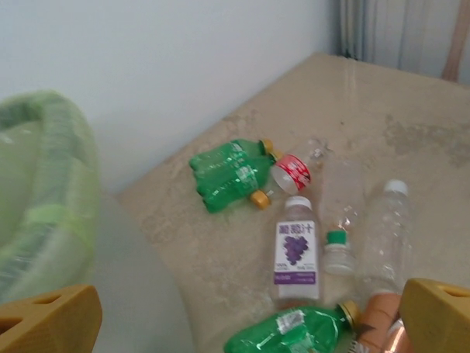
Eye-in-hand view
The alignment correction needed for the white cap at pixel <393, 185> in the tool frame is 8.1 inches to the right and 4.5 inches down.
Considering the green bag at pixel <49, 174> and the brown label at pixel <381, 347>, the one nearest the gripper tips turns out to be the green bag.
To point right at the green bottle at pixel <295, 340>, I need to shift 2.1 inches to the right and 9.0 inches down.
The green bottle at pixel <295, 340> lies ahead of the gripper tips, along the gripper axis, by 6.0 inches.
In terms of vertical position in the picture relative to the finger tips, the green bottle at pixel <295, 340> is further down.
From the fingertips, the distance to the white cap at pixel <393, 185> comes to 15.4 inches.
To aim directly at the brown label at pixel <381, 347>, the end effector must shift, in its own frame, down.
